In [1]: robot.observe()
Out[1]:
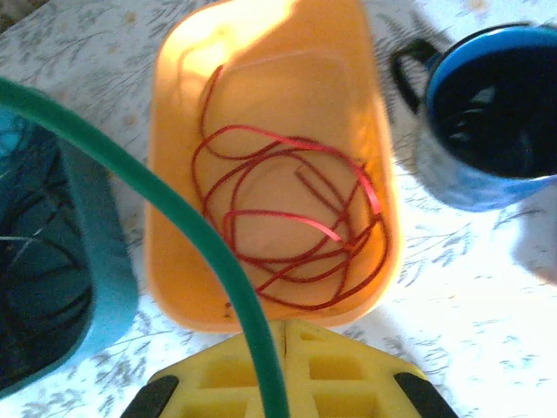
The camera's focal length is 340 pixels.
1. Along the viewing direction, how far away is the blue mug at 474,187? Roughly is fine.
0.19 m
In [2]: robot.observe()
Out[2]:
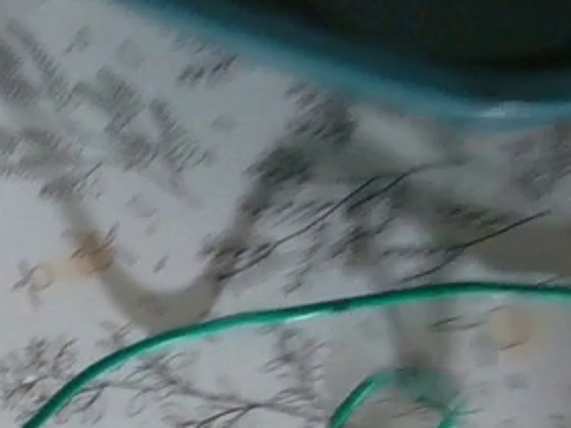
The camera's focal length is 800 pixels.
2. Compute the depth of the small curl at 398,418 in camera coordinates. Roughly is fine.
0.17 m
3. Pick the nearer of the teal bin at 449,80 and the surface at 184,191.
the teal bin at 449,80
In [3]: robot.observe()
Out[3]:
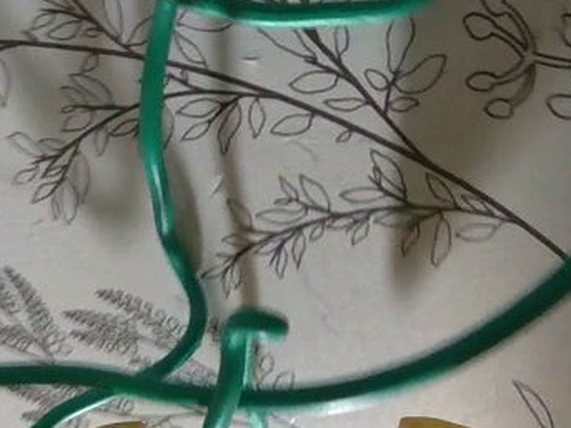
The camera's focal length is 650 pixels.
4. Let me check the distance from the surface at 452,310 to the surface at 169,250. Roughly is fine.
0.04 m
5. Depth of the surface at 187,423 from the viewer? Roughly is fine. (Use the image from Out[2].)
0.18 m
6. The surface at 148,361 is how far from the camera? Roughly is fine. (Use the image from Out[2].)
0.19 m
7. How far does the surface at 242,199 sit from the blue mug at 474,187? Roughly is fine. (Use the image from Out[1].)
0.17 m
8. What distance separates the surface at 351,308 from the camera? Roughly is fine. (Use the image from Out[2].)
0.18 m
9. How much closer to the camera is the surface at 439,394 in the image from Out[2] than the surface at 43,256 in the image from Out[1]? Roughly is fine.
0.15 m
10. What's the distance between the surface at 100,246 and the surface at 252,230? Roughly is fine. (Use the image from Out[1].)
0.11 m
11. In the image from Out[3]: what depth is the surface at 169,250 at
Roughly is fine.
0.10 m
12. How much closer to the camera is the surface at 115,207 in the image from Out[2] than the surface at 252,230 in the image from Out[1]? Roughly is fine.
0.08 m
